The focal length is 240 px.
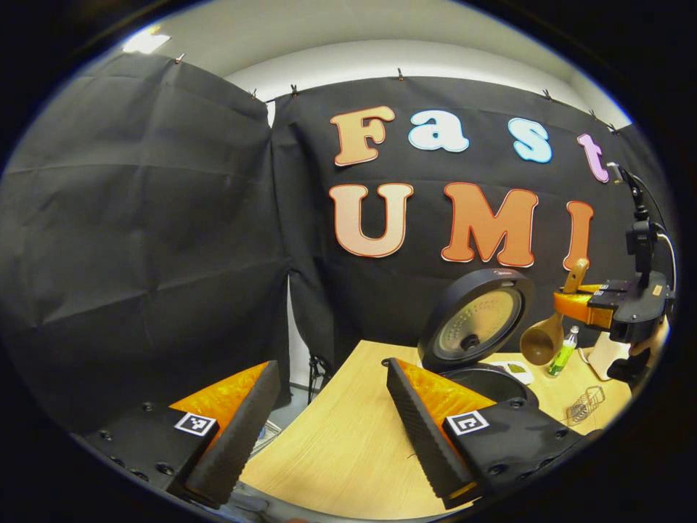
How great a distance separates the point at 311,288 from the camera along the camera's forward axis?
3.535 ft

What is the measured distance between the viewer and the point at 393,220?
2.664ft

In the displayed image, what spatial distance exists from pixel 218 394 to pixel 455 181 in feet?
2.83

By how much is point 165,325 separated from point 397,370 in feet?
2.02

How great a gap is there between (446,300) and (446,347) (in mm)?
136

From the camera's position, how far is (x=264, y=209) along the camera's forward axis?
905 mm

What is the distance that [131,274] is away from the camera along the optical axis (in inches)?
14.53

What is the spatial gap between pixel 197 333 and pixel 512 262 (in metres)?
1.06

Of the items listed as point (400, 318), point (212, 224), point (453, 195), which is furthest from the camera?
point (400, 318)

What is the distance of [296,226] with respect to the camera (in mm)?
1007

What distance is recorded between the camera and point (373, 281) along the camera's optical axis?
90.2cm

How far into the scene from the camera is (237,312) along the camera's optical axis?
72.3 cm

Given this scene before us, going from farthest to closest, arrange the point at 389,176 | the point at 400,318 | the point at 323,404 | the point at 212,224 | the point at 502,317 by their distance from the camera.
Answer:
the point at 400,318
the point at 389,176
the point at 212,224
the point at 323,404
the point at 502,317

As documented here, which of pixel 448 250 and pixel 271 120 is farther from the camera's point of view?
pixel 271 120

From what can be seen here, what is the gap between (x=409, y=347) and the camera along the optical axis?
827 millimetres

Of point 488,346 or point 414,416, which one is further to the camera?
point 488,346

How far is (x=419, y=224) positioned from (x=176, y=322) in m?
0.84

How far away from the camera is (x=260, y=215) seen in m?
0.88

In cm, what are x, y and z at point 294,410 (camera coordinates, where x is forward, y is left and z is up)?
(108.5, 30.1, -100.1)

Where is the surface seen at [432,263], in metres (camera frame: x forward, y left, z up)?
(0.784, -0.297, -0.007)

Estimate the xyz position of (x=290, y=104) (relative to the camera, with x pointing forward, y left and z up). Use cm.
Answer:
(89.2, 27.4, 90.1)

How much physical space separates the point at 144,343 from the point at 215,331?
26.4cm

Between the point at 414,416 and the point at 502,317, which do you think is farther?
the point at 502,317
